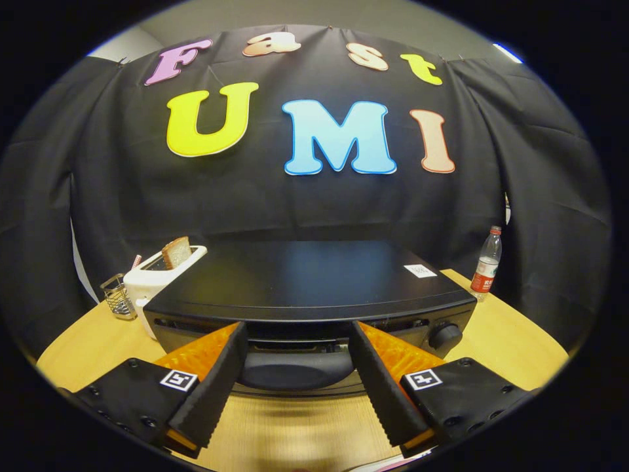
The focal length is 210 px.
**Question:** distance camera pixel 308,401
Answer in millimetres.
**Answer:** 183 mm

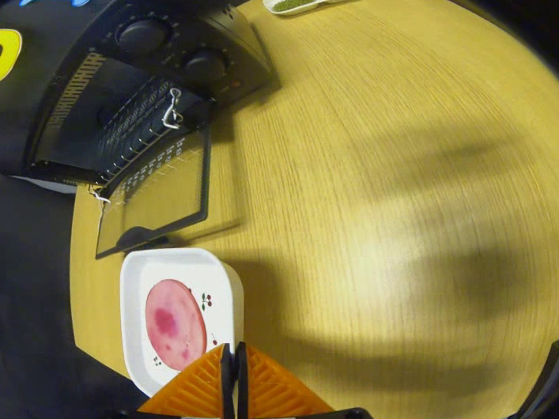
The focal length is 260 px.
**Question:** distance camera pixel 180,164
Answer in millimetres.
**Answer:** 231 mm

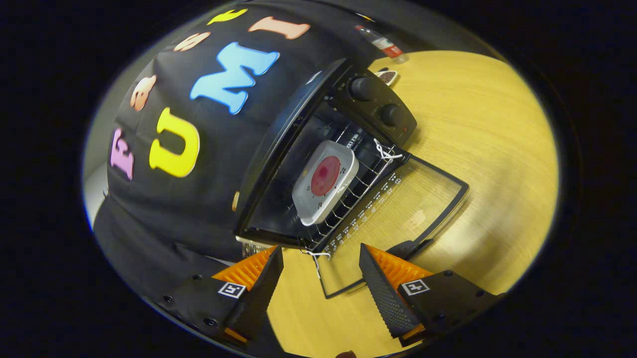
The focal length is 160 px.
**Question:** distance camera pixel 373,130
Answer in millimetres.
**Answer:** 213 mm

